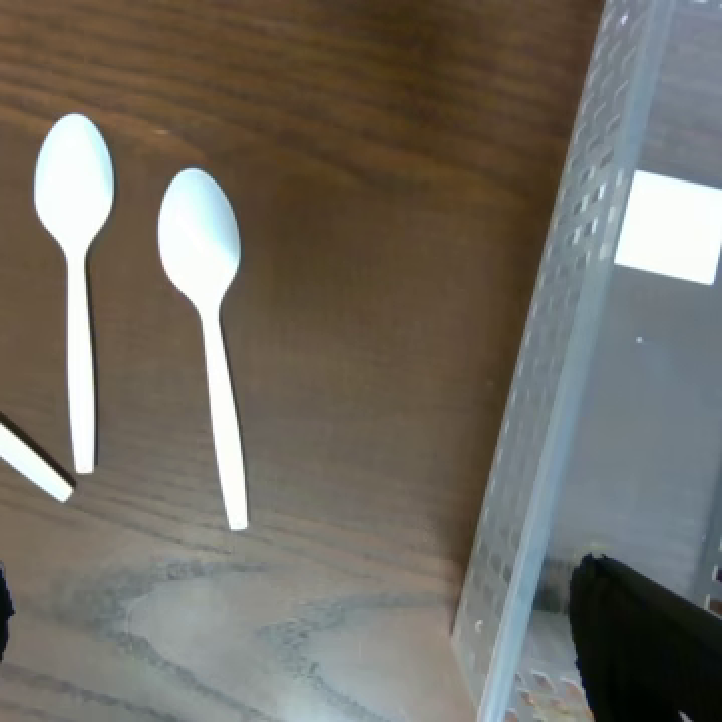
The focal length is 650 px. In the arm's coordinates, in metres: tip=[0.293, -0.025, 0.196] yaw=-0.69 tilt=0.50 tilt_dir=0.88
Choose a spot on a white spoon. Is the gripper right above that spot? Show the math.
White spoon: pixel (73, 163)
Where the gripper would land: (278, 455)
Error right in the image ≈ -0.098 m
Error up in the image ≈ 0.134 m
Image right, in the arm's axes = (cos(yaw), sin(yaw)) = (cos(-0.69), sin(-0.69)) = (0.771, -0.637)
Image up, in the arm's axes = (-sin(yaw), cos(yaw)) = (0.637, 0.771)
Move = error right * image right + error up * image up = -0.098 * (0.771, -0.637) + 0.134 * (0.637, 0.771) = (0.010, 0.166) m
New position = tip + move = (0.293, -0.025) + (0.010, 0.166) = (0.303, 0.141) m
Length of the move = sqrt(0.010^2 + 0.166^2) = 0.166 m
Lined up (within 0.02 m)? 0.166 >= 0.02, so no
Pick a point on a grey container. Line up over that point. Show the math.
Grey container: pixel (706, 450)
Where the gripper would land: (278, 455)
Error right in the image ≈ 0.199 m
Error up in the image ≈ 0.004 m
Image right, in the arm's axes = (cos(yaw), sin(yaw)) = (cos(-0.69), sin(-0.69)) = (0.771, -0.637)
Image up, in the arm's axes = (-sin(yaw), cos(yaw)) = (0.637, 0.771)
Move = error right * image right + error up * image up = 0.199 * (0.771, -0.637) + 0.004 * (0.637, 0.771) = (0.156, -0.124) m
New position = tip + move = (0.293, -0.025) + (0.156, -0.124) = (0.449, -0.149) m
Length of the move = sqrt(0.156^2 + (-0.124)^2) = 0.199 m
Lined up already (within 0.02 m)? 0.199 >= 0.02, so no
